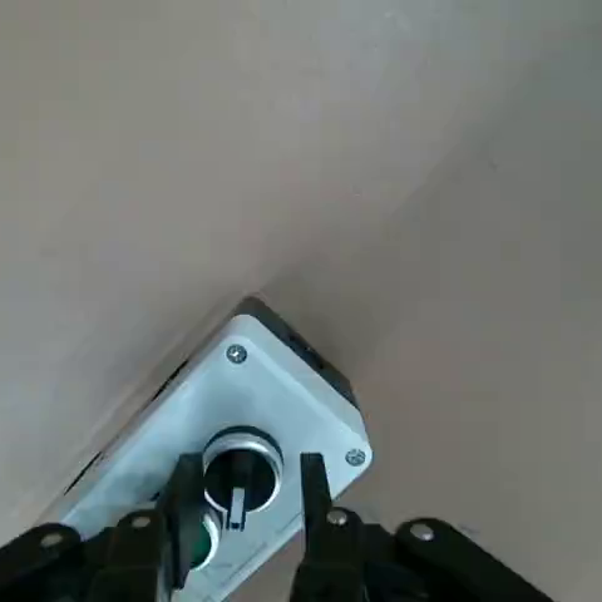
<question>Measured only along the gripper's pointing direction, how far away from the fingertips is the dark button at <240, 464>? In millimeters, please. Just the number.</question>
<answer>6</answer>
